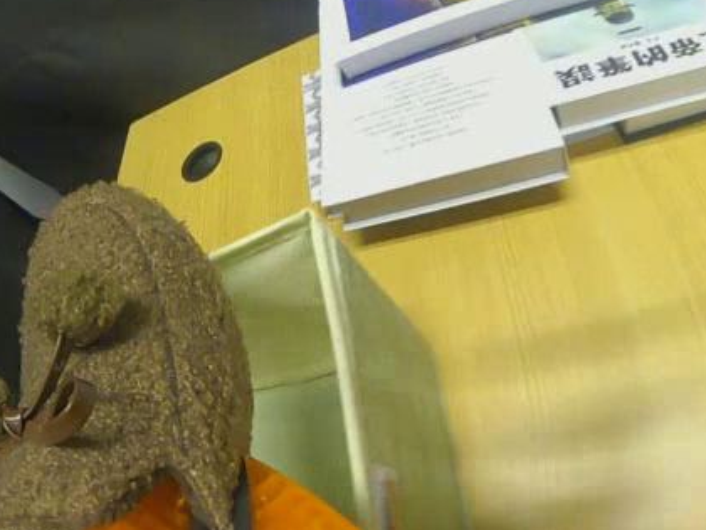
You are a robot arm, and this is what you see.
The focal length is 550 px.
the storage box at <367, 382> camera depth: 199 millimetres
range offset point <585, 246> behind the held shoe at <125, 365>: 221 millimetres
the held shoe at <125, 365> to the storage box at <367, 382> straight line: 98 millimetres
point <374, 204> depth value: 365 millimetres
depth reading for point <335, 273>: 219 millimetres
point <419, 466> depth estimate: 234 millimetres
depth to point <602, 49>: 322 millimetres
